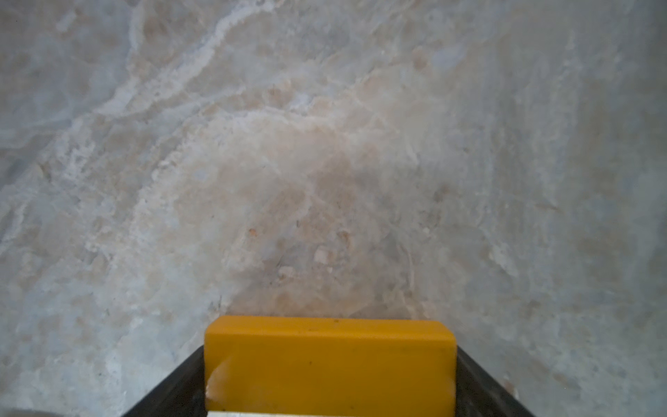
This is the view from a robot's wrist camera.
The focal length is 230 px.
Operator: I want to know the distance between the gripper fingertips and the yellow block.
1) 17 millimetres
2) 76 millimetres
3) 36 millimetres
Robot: 1) 17 millimetres
